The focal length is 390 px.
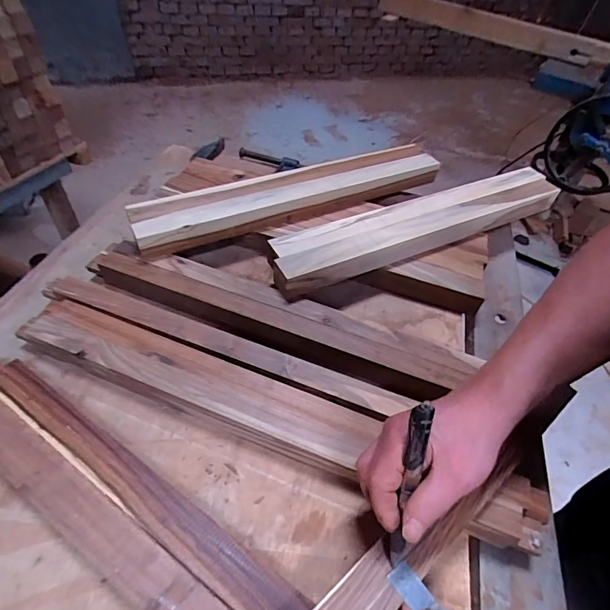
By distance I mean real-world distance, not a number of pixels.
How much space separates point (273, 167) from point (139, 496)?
0.639 meters

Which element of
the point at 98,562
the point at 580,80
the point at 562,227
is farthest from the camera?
the point at 562,227

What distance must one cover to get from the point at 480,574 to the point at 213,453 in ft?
0.952

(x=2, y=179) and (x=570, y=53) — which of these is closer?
(x=2, y=179)

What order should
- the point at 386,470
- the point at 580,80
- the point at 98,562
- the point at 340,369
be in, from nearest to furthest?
the point at 386,470
the point at 98,562
the point at 340,369
the point at 580,80

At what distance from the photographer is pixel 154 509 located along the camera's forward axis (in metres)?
0.356

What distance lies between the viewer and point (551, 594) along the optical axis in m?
0.374

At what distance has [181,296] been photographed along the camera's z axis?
52.5 cm

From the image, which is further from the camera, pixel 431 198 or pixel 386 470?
pixel 431 198

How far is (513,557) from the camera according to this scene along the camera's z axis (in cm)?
38.9

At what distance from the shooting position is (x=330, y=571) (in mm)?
361

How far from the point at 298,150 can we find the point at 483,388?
220.3 centimetres

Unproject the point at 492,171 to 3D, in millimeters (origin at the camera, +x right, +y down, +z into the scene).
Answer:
(1140, -812, 2390)

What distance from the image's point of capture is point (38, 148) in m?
0.751

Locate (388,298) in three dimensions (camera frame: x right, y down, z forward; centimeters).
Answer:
(12.6, -1.0, 59.3)

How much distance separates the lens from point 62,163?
2.631 ft

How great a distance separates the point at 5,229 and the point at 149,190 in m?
1.212

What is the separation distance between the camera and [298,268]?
51.1 cm

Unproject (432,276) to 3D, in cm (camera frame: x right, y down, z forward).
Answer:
(18.9, -4.3, 58.2)

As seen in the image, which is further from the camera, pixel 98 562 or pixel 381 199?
pixel 381 199

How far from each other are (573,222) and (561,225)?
2.15 inches

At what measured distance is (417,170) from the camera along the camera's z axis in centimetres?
71.0

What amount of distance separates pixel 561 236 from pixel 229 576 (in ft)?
6.184
